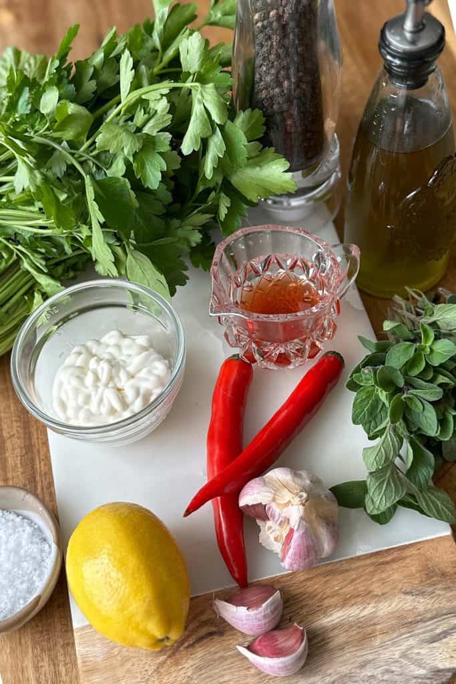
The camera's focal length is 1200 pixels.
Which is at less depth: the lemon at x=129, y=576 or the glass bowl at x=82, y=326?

the lemon

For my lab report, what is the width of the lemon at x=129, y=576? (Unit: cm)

around 5.9 cm

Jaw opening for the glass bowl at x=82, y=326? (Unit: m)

around 0.102 m

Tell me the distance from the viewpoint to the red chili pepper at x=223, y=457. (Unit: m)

around 0.684 m

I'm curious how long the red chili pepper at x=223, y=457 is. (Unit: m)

around 0.132 m

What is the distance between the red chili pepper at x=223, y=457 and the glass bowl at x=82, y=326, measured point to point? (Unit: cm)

around 13.4 cm

